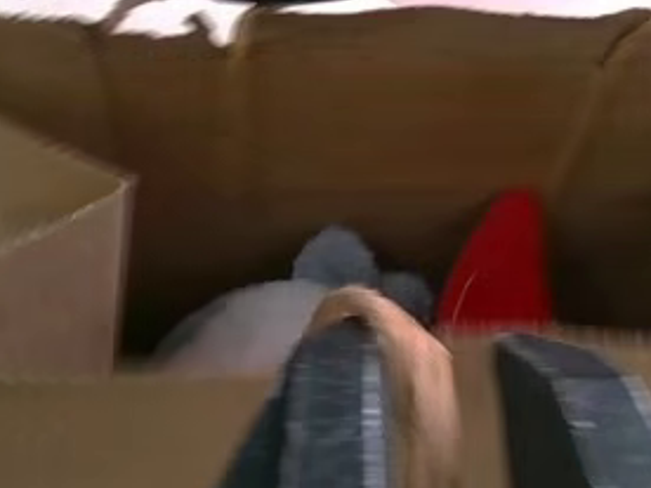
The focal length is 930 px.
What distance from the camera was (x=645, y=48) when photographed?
18.6cm

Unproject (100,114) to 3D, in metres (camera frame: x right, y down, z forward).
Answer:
(-0.043, -0.024, 0.177)

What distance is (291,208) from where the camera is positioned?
21.1 cm

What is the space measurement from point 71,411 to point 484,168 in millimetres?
118

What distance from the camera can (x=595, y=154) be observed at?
206 mm

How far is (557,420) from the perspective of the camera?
7.5 cm

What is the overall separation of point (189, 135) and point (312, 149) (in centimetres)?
2.6

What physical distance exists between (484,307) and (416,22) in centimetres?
6.6

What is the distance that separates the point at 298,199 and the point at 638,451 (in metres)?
0.145

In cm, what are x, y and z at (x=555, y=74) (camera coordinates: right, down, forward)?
(4.7, -3.5, 18.9)

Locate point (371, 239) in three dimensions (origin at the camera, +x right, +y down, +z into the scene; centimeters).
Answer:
(1.1, -0.1, 22.2)

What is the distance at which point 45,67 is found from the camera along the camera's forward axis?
0.548ft

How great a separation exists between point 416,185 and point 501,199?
2.1 cm

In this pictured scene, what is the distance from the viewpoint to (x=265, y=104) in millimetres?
183

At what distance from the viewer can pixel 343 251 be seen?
0.217 m

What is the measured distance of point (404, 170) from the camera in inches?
8.09

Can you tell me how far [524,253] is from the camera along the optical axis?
0.687 feet
